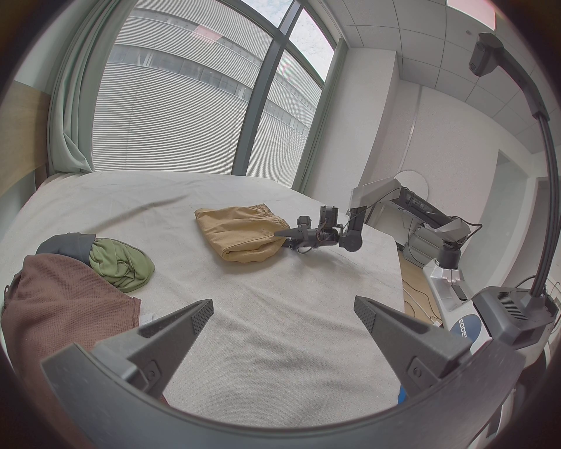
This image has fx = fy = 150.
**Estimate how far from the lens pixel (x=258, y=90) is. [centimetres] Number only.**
117.6

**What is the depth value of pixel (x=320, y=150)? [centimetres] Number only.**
203.8

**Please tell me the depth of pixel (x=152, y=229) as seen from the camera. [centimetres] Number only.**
32.3

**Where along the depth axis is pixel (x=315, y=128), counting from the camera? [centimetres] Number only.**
185.0

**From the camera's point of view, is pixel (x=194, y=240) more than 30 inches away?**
no

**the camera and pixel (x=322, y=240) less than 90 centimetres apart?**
yes

